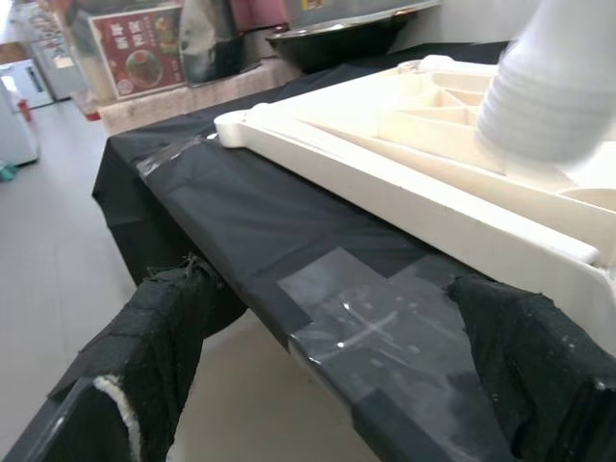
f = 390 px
Question: What is the Euclidean distance between point [185, 379] and point [396, 88] in millimetres? Number only.
Answer: 572

Question: Pick the nearer of point [295, 161] and point [396, 88].
Answer: point [295, 161]

Question: Please report the distance between the lens and point [168, 323]. In millimetres, please. Number only.
Answer: 76

